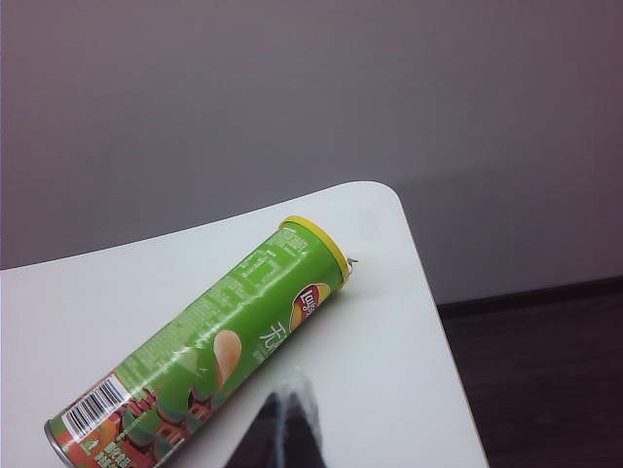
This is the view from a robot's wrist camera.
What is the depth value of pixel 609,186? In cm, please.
85.0 cm.

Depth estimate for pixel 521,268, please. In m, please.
0.991 m.

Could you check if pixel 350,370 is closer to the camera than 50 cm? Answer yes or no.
Yes.

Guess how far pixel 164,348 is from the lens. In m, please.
0.280 m.

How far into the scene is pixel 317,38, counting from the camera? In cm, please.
66.5 cm.

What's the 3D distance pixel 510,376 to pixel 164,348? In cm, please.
97.1 cm.

